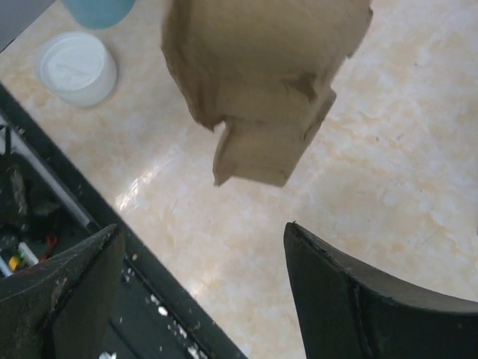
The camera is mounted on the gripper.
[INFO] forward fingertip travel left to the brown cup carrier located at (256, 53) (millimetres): 19
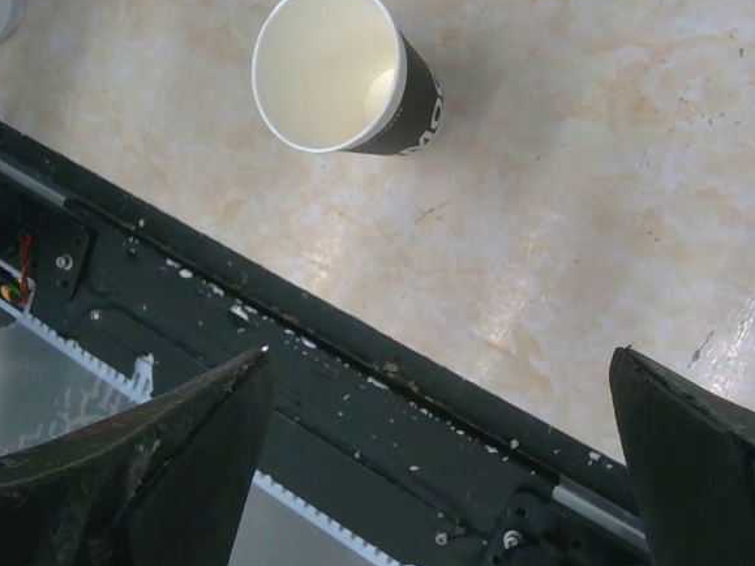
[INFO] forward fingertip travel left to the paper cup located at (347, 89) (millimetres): 264
